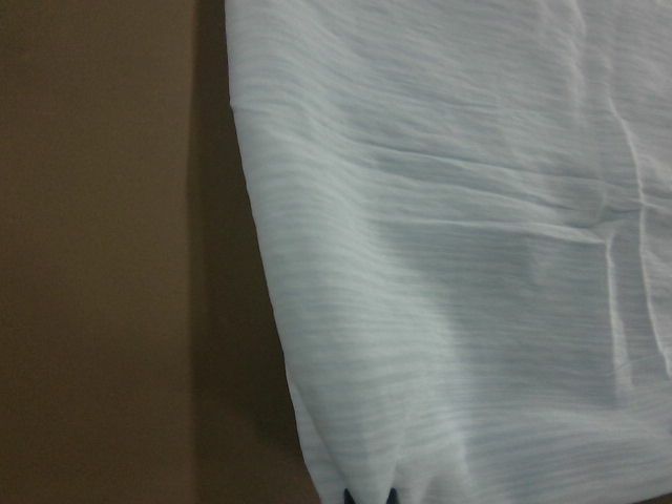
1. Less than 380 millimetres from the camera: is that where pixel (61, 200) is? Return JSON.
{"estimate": true}
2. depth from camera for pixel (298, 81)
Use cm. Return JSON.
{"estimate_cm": 19.0}
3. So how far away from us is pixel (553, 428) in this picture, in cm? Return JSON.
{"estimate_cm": 21.2}
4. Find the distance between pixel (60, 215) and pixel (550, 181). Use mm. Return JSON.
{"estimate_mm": 210}
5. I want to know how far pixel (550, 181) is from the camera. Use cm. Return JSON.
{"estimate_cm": 23.3}
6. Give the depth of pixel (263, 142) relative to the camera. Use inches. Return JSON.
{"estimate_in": 7.0}
